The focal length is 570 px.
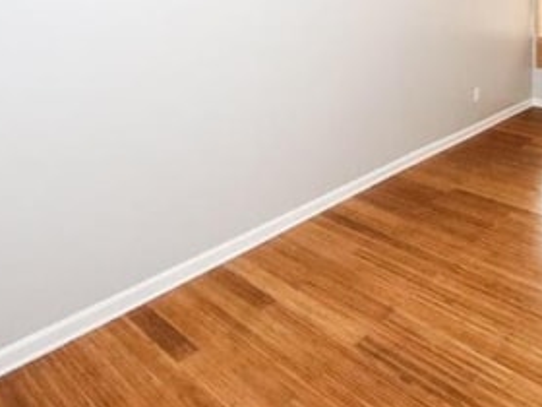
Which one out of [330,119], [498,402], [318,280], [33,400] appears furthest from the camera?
[330,119]

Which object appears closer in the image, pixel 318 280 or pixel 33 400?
pixel 33 400

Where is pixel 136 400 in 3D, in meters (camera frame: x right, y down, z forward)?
(-0.46, 0.71, 2.43)

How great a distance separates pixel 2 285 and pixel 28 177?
0.44m

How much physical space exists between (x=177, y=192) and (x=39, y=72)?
86 cm

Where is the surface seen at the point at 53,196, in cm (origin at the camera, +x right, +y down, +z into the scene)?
(-87, -5, 268)

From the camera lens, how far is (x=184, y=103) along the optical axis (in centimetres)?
295

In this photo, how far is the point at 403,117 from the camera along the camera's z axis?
4.22 meters

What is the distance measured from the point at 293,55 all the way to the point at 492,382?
207 centimetres

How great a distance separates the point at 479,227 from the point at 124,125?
2.05 m

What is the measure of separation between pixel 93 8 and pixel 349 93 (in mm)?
1729

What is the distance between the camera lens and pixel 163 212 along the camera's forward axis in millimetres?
3038

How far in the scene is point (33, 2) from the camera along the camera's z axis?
7.90 ft

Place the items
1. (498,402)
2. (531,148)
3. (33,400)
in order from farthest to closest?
1. (531,148)
2. (33,400)
3. (498,402)

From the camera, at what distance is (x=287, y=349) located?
2.57 m

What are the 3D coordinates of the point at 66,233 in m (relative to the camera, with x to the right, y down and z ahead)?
(-0.83, 0.11, 2.76)

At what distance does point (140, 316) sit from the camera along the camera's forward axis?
2949mm

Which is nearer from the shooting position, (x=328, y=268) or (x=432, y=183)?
(x=328, y=268)

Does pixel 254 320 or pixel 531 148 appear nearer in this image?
pixel 254 320

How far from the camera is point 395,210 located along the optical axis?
146 inches

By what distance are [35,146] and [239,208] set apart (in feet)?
3.66

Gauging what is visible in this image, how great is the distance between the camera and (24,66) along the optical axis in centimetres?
246

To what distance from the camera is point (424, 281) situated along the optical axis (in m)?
2.90
